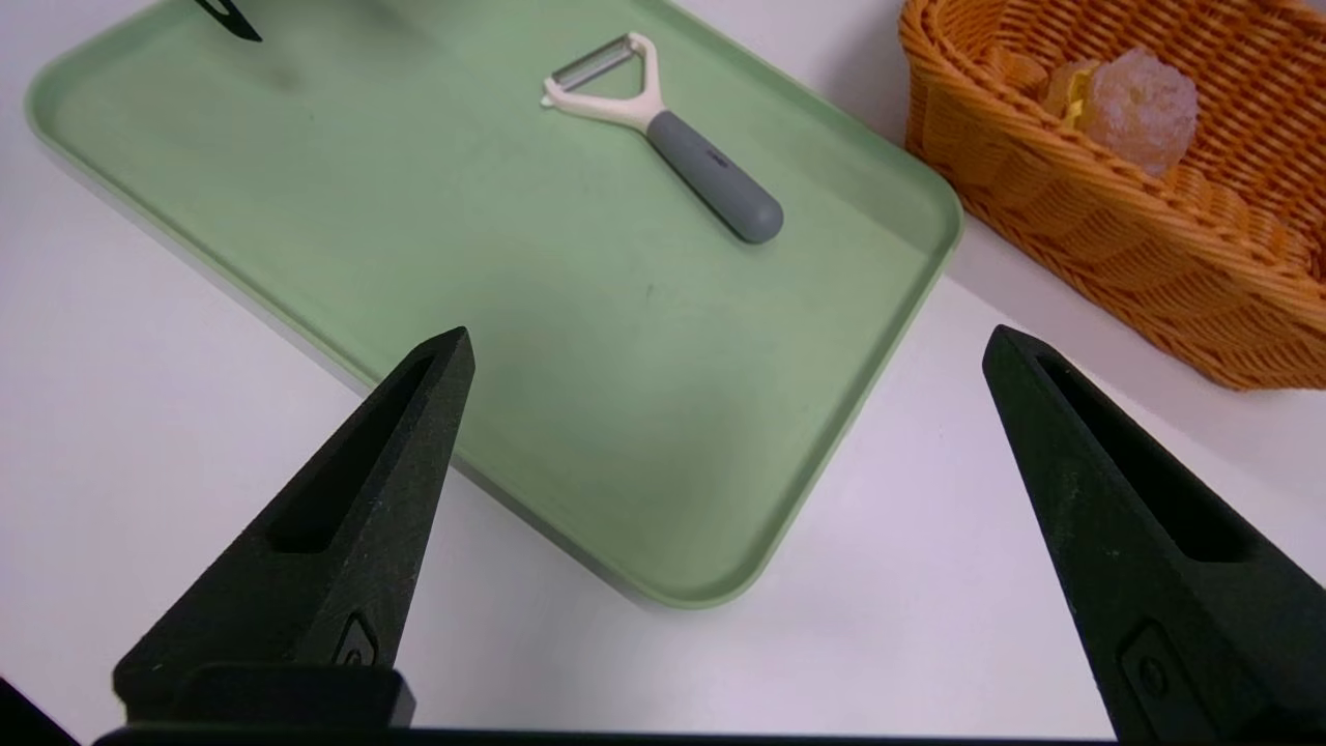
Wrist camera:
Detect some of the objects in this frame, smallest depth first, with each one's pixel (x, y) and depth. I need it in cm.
- orange wicker basket: [1216, 261], 27.1 cm
- green tray: [661, 392], 29.4 cm
- gray vegetable peeler: [734, 196], 31.9 cm

